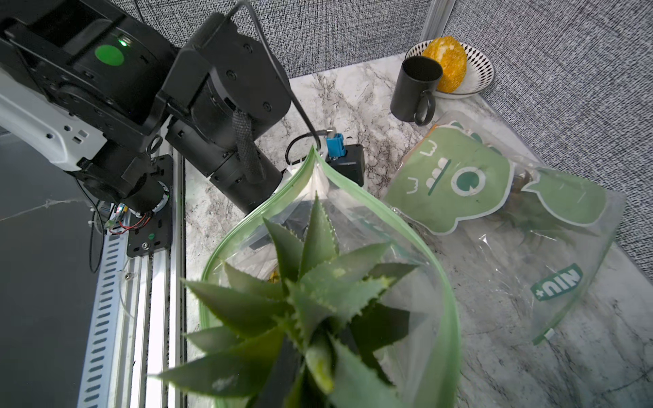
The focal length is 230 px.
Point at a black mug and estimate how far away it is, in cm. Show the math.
Position in the image: (420, 74)
Opposite edges: (396, 84), (432, 94)
Apparent span = √((432 - 396)² + (94 - 84)²) = 37 px
Physical span ≈ 7.7 cm
Depth = focal length · physical span / apparent span = 230 · 7.7 / 37 = 47.9 cm
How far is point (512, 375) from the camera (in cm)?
31.1
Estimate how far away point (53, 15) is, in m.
0.159
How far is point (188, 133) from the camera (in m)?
0.197
